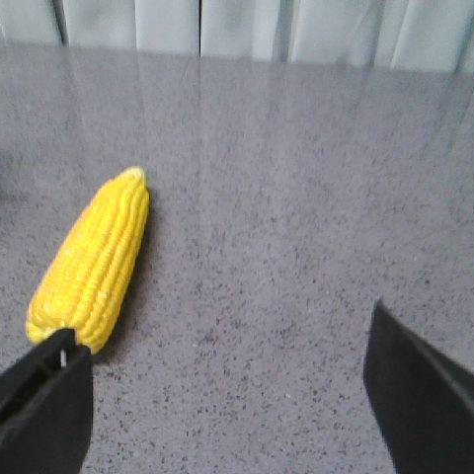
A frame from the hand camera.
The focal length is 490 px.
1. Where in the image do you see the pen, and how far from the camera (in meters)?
Not visible
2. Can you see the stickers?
No
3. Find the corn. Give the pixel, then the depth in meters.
x=96, y=262, 0.303 m
